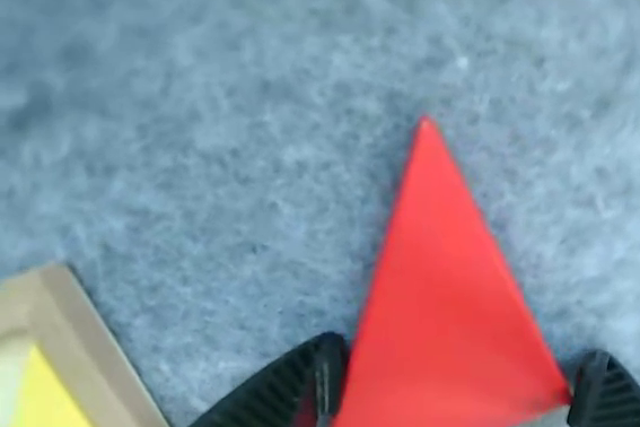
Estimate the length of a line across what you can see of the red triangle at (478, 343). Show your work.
True size ≈ 4.1 cm
Edges: (366, 310), (556, 366)
Size in pixels = √((556 - 366)² + (366 - 310)²) = 198 px
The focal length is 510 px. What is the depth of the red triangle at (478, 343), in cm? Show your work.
Distance from the camera = focal length · true size / size in pixels = 510 · 4.1 / 198 = 10.6 cm
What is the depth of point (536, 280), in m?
0.108
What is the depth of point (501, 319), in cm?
10.4
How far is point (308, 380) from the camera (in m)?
0.103
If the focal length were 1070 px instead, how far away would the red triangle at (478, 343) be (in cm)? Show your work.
Distance from the camera = focal length · true size / size in pixels = 1070 · 4.1 / 198 = 22.2 cm
